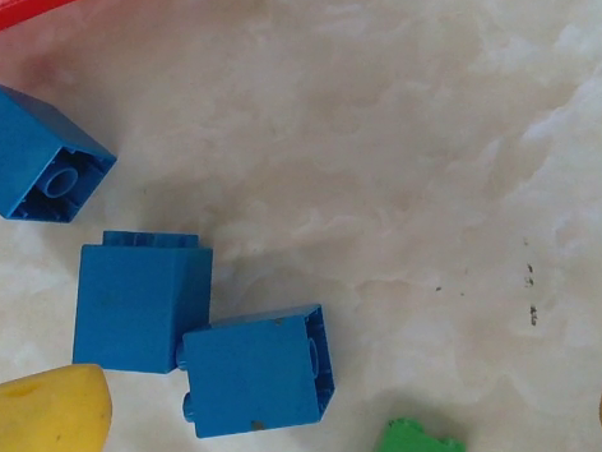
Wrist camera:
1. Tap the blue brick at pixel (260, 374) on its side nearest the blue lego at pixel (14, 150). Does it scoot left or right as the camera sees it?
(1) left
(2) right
(2) right
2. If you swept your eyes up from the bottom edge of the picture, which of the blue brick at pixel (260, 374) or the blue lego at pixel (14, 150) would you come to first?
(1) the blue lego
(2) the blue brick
(2) the blue brick
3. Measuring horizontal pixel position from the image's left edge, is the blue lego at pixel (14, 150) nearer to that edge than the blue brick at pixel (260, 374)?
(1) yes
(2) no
(1) yes
